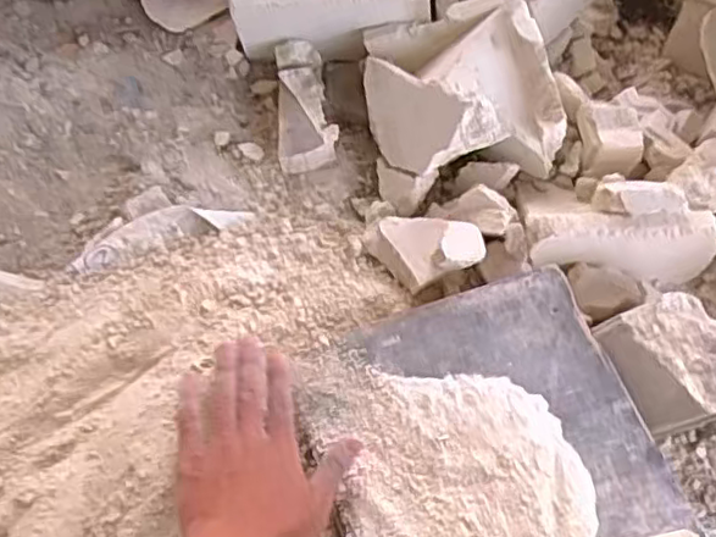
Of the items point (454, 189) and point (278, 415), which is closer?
point (278, 415)

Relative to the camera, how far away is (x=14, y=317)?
2.160 feet

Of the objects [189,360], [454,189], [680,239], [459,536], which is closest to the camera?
[459,536]

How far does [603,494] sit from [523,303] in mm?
162

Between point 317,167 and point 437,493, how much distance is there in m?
0.34

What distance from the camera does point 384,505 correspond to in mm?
552

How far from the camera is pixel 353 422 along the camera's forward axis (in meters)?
0.58

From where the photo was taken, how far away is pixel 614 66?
86.1 centimetres

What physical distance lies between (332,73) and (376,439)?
416 millimetres

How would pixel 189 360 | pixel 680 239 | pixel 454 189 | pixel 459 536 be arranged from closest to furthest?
pixel 459 536 < pixel 189 360 < pixel 680 239 < pixel 454 189

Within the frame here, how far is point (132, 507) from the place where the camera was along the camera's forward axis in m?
0.54

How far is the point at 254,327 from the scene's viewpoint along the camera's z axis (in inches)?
24.32

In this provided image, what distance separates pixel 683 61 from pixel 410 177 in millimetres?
371

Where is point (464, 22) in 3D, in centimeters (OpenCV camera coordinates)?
(10.4, -24.1, 74.4)

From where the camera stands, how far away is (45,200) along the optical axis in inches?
29.70

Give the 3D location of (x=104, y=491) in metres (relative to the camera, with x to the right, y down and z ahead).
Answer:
(-0.180, 0.159, 0.551)

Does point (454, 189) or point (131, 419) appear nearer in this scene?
point (131, 419)

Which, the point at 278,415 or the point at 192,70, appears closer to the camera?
the point at 278,415

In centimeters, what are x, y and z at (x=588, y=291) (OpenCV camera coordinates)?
(20.6, 2.0, 67.3)

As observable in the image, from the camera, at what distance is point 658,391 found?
66.9 cm

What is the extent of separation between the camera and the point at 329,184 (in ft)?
2.46

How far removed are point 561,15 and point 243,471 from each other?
0.57 m

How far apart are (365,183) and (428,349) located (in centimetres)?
21.6
